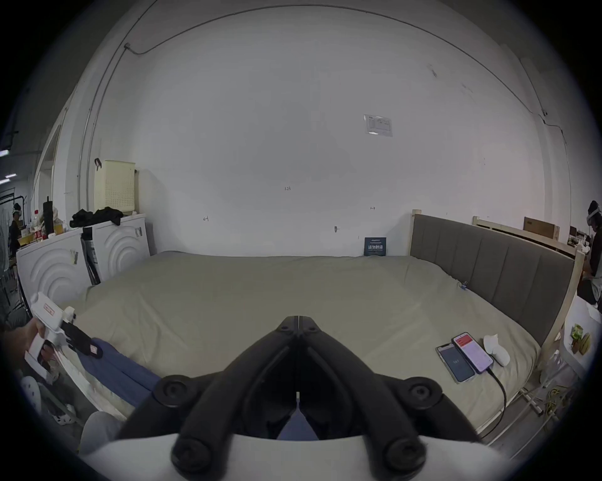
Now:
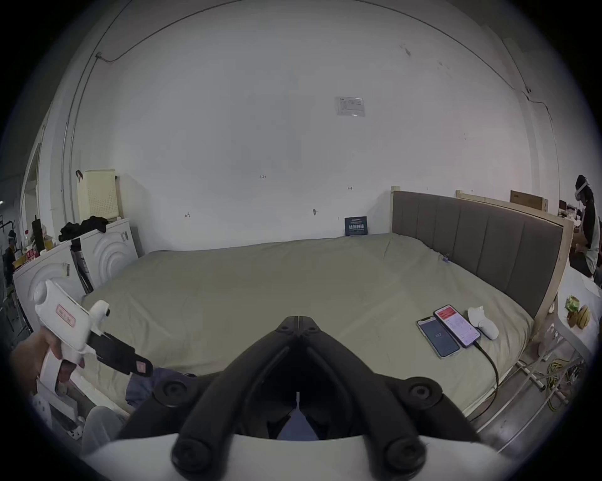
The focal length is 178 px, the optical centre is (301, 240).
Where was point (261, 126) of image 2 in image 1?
[289, 137]
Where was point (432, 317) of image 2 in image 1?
[450, 343]
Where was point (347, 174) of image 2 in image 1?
[371, 193]
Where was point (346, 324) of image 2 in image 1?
[371, 347]
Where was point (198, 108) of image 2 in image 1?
[226, 112]
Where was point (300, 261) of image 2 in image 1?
[320, 278]
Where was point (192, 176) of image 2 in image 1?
[215, 180]
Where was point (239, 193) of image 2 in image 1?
[261, 203]
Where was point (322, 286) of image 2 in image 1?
[345, 307]
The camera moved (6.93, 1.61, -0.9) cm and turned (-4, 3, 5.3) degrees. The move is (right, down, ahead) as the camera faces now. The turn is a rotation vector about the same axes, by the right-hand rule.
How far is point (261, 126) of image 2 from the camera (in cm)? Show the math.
Match in image 1: (289, 137)
Lens distortion: too large to triangulate
Estimated depth ≈ 105.5 cm
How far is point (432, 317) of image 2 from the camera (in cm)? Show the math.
Match in image 1: (450, 343)
Lens distortion: too large to triangulate
Estimated depth ≈ 39.9 cm
